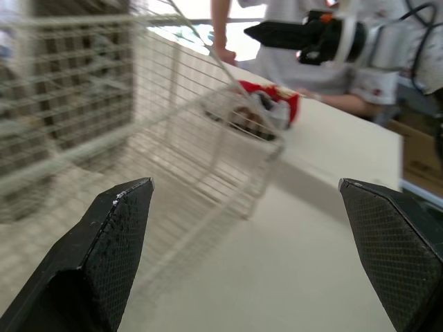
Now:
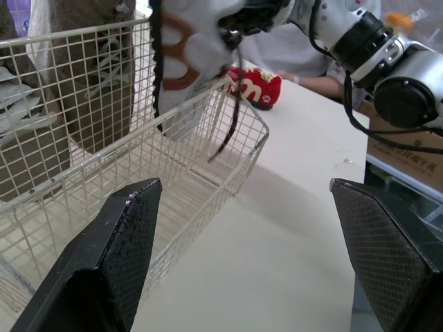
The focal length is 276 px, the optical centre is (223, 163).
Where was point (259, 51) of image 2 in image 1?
[279, 70]
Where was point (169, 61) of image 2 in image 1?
moved
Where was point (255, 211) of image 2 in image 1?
[269, 241]
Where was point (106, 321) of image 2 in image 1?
on the gripper
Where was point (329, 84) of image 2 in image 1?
[354, 102]
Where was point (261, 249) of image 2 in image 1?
[274, 287]
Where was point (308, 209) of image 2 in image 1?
[332, 239]
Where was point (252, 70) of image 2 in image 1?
[268, 85]
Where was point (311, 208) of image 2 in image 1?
[336, 238]
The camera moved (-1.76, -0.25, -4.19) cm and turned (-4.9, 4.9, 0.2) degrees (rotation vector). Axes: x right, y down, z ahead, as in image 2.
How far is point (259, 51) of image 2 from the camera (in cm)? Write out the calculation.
Match in image 1: (279, 70)
Lens distortion: small
With the camera's turn undone = (279, 70) rotated by (4.9, -4.9, -0.2) degrees = (256, 44)
Disparity in y = 44 - 51 = -7 px, too small to triangulate
Estimated depth ~ 91.6 cm
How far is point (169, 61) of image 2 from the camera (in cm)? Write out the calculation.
Match in image 1: it moved, so can't triangulate
Estimated depth ~ 21.4 cm
